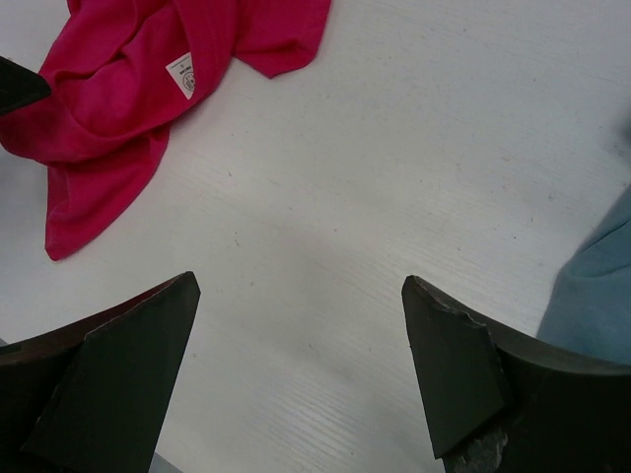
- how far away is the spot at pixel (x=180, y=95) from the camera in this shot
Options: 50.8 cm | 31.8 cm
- 31.8 cm
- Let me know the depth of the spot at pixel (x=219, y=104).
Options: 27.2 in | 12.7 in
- 12.7 in
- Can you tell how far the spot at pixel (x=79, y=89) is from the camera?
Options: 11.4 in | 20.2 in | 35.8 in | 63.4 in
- 11.4 in
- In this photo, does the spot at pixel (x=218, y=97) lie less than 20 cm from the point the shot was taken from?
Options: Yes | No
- No
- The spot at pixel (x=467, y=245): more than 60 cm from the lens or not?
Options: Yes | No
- No
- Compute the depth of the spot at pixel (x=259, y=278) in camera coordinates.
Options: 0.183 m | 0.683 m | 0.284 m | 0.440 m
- 0.284 m
